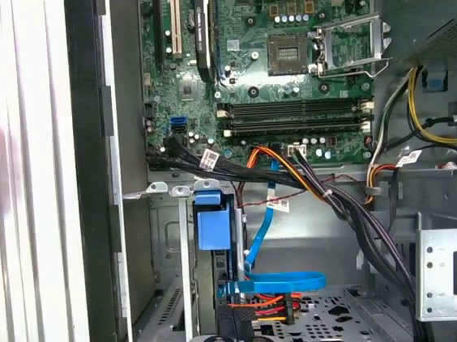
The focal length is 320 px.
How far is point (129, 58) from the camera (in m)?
0.312
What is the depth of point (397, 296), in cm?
31.2
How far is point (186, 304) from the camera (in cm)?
22.8
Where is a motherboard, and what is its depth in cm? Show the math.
Position in the image: (241, 77)
Endpoints: (143, 82), (372, 82)
Size in the image = 372 - 143 = 229 px
Physical size ≈ 24.8 cm
Distance from the camera = focal length · physical size / size in the image = 320 · 24.8 / 229 = 34.7 cm
